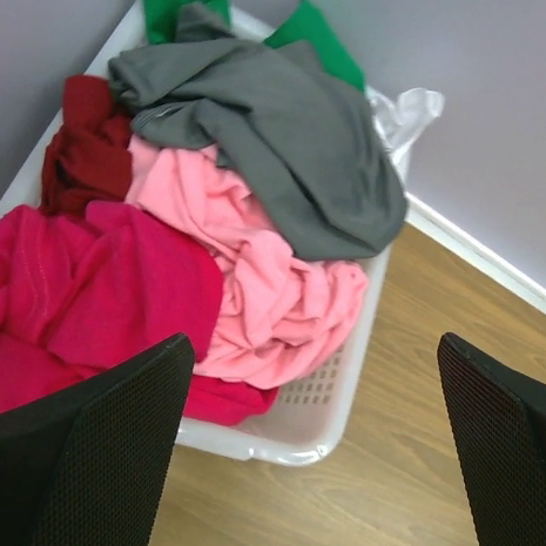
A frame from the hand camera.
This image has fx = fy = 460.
Q1. Would shifting the white plastic basket at [303, 425] to the right be the way to align it with the stationary gripper? Return a boolean.
A1. true

Q2. Suppose the gripper extends 100 millimetres forward. Do the fingertips end up short of the point level with the grey cloth at [288, 123]? Return a boolean.
A2. true

Q3. If we want the gripper farther from the grey cloth at [288, 123], do we nudge it right or left?
A3. right

Q4. Is the grey cloth at [288, 123] located up or down from the white plastic basket at [303, 425], as seen in the picture?
A4. up

